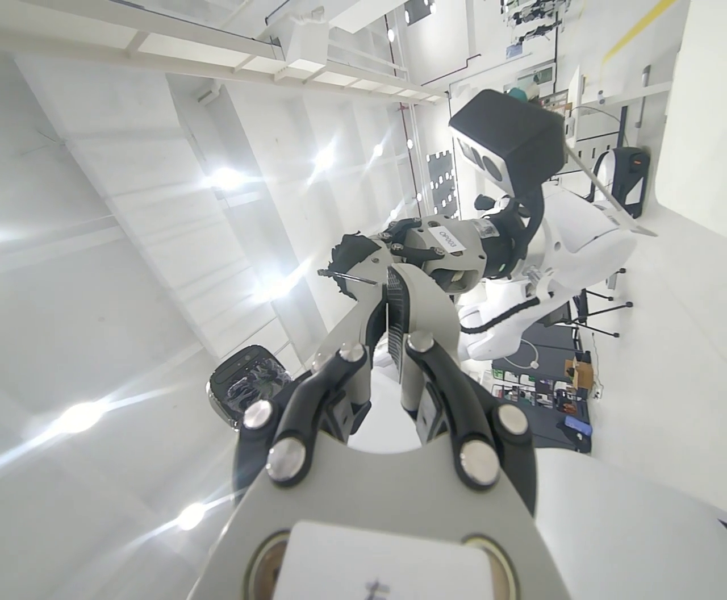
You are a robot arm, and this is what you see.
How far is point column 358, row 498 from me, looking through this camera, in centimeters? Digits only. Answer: 5.7
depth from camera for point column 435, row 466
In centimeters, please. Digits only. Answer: 6.3
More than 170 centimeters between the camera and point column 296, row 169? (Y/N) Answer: Y
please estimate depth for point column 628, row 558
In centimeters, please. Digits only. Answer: 27.8
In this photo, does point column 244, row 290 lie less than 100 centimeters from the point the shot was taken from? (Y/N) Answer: N
